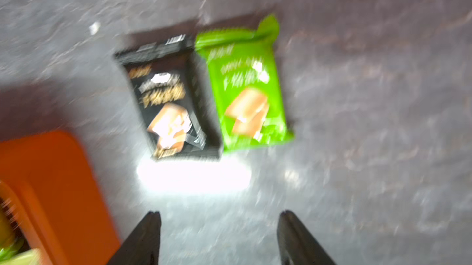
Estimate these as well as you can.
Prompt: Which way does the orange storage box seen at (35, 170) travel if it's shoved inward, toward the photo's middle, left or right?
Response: right

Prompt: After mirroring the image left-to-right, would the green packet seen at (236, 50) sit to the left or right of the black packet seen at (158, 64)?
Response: left

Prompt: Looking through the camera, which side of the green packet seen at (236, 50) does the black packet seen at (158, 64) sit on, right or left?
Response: left

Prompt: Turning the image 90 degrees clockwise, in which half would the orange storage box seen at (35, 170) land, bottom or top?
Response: top

